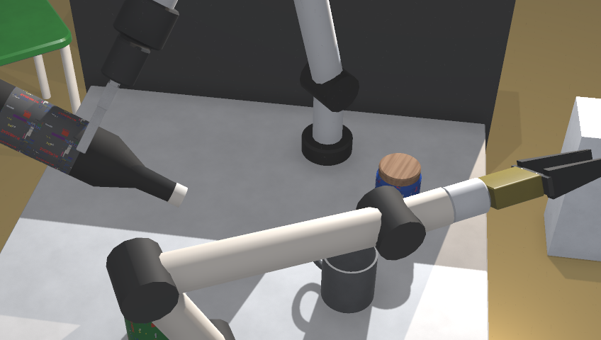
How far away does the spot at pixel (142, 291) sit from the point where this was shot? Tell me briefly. Looks like 2.8 feet.
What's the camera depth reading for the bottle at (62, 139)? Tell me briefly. It's roughly 3.8 feet from the lens.
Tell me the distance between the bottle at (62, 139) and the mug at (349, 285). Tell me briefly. I get 1.4 feet.
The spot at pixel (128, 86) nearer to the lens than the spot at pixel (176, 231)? Yes
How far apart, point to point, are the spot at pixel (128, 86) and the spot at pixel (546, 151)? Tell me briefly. I get 6.5 feet.
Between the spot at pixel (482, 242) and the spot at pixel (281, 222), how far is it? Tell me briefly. Approximately 1.0 feet.
